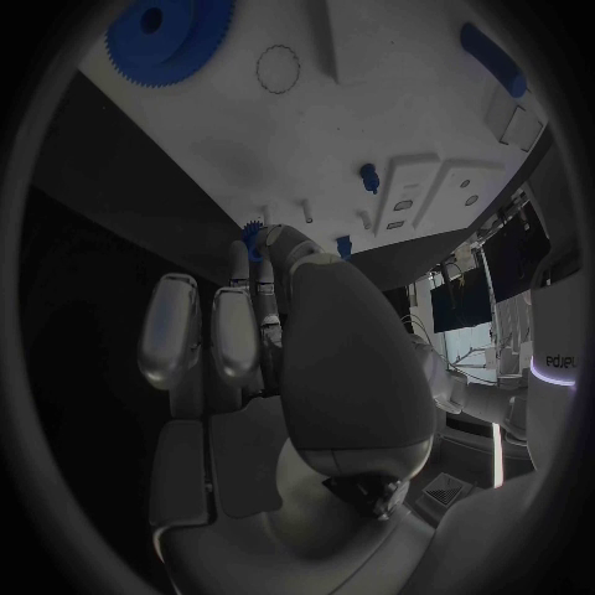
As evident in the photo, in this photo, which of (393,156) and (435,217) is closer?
(393,156)

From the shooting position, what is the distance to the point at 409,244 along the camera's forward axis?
0.899 feet

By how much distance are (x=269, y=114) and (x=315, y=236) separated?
5.62 inches

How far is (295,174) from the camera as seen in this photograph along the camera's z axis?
122mm

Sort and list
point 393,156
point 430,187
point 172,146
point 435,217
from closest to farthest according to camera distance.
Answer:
point 172,146 → point 393,156 → point 430,187 → point 435,217

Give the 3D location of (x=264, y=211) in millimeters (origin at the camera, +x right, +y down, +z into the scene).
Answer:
(-28, -67, 152)

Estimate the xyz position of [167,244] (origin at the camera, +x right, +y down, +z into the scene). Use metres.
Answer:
(-0.155, -0.052, 0.167)

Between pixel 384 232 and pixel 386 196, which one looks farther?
pixel 384 232

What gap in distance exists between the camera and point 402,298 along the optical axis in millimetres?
1614

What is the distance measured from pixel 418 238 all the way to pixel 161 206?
0.380 meters

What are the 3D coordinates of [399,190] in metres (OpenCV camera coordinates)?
(0.107, -0.087, 0.135)

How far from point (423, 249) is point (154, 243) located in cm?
48.5

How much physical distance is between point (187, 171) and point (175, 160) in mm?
13

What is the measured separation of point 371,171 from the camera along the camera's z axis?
117 millimetres

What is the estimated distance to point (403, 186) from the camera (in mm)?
131

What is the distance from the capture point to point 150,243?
15.4 cm

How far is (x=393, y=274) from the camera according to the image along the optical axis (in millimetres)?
443

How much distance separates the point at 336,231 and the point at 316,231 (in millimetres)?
28

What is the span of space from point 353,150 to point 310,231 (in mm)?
101

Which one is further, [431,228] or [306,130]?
[431,228]

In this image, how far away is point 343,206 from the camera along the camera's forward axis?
166 millimetres

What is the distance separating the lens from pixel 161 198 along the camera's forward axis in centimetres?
11.1

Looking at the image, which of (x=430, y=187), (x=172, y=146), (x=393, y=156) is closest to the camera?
(x=172, y=146)
